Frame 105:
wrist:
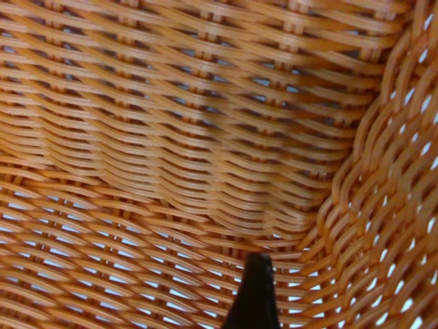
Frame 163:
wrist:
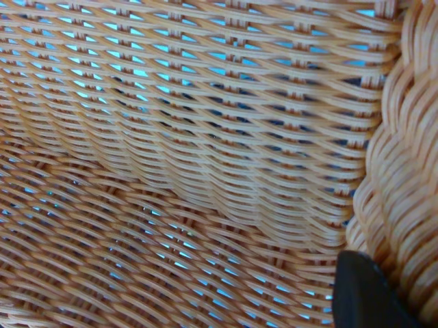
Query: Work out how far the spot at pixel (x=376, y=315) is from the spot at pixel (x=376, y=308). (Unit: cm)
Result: 0.3
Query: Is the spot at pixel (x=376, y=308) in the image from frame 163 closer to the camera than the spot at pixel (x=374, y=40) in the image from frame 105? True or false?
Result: True.
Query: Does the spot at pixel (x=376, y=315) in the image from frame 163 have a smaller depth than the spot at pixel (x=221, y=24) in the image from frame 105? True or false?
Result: True.
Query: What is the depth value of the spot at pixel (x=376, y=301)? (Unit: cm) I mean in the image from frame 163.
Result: 9.4
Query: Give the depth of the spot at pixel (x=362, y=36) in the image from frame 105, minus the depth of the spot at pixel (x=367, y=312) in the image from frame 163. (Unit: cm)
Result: 4.4
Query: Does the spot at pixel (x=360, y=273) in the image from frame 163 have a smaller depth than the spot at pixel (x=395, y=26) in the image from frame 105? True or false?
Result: True.
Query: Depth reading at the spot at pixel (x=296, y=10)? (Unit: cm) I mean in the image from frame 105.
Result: 13.4
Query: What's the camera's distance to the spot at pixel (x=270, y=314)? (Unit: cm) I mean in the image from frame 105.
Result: 9.1
